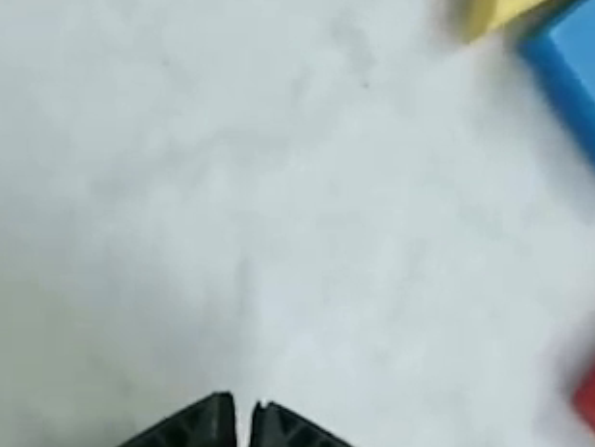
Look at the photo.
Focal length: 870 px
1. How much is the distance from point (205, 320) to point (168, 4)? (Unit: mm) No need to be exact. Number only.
47
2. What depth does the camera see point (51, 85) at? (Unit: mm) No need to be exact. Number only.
126
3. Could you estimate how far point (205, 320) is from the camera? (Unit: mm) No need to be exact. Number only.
129
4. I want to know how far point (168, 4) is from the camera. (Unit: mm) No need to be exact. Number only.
132
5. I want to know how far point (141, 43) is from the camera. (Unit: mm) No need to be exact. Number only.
130
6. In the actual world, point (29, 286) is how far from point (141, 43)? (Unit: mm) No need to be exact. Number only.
39
